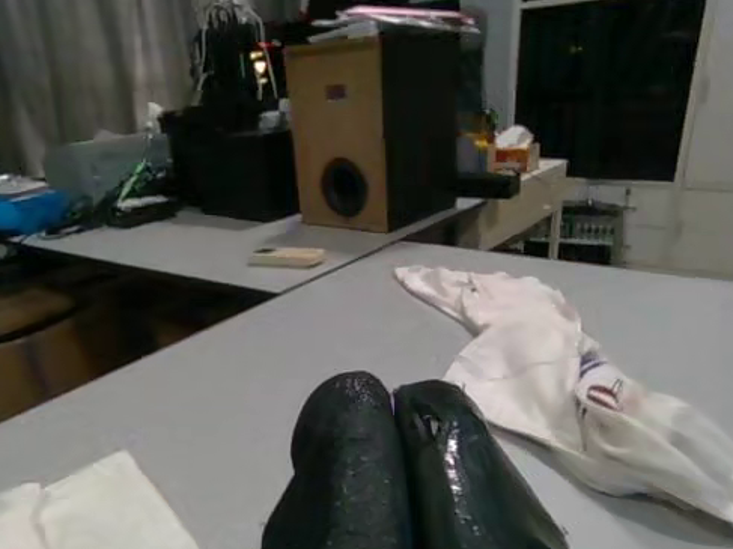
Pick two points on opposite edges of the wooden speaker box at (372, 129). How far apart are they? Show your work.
Real span ≈ 31.1 cm
Edge pixels: (372, 38), (372, 230)
Span in pixels = 230 − 38 = 192 px
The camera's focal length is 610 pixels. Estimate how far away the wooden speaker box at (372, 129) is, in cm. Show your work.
Depth = focal length × real span ÷ span in pixels = 610 × 31.1 ÷ 192 = 98.8 cm
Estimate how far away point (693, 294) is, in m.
0.79
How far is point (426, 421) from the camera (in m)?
0.08
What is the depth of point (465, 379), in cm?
57.5
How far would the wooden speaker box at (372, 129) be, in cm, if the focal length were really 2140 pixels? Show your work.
Depth = focal length × real span ÷ span in pixels = 2140 × 31.1 ÷ 192 = 346.6 cm
